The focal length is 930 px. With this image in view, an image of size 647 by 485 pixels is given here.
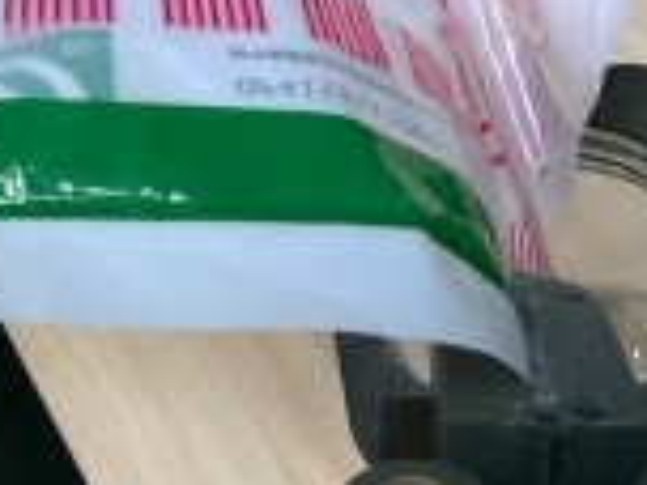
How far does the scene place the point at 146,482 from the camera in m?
0.251

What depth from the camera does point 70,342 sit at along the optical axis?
0.286 metres

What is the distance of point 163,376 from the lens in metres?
0.268

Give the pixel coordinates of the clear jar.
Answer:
[636, 236]

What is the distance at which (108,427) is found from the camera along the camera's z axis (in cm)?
26.5
